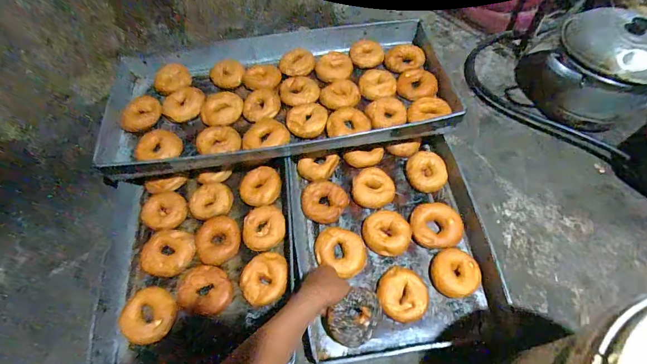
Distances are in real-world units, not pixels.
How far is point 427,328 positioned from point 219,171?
0.560 metres

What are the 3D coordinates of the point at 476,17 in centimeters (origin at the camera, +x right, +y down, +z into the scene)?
(47.8, -51.3, 104.5)

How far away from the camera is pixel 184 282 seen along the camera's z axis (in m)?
0.676

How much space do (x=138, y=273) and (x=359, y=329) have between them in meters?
0.477

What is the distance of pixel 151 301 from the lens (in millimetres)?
660

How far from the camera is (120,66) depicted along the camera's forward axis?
894 millimetres

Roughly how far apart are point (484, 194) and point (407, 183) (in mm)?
172

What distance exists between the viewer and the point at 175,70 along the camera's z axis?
35.61 inches

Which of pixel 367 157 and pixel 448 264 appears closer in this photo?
pixel 448 264

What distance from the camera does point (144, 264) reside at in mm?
699

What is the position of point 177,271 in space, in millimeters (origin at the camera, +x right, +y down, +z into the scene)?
(-300, 183, 689)

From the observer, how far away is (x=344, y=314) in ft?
1.948

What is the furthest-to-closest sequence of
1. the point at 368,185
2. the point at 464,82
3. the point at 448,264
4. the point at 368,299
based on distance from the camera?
the point at 464,82 → the point at 368,185 → the point at 448,264 → the point at 368,299

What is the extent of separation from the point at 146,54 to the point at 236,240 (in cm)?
57.7

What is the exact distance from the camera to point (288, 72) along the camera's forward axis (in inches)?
34.27

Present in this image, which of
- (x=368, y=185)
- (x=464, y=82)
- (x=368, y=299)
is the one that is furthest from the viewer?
(x=464, y=82)

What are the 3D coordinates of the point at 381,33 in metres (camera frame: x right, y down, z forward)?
(0.160, -0.407, 0.921)

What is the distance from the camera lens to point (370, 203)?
2.451ft

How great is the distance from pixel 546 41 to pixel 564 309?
0.777 m

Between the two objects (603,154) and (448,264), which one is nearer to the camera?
(448,264)

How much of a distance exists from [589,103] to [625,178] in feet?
0.629

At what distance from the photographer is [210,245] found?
71.8cm
